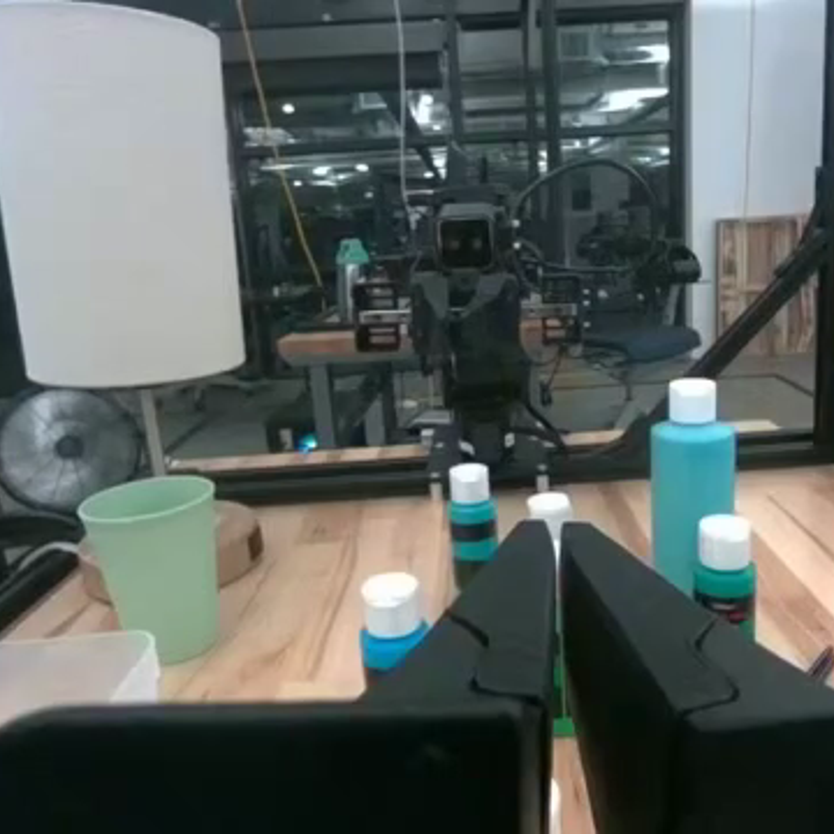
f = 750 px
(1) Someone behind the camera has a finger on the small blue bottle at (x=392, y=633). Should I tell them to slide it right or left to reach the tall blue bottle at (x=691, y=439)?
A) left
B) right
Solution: B
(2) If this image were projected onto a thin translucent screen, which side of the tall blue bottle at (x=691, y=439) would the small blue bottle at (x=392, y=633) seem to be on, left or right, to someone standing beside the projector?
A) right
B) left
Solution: B
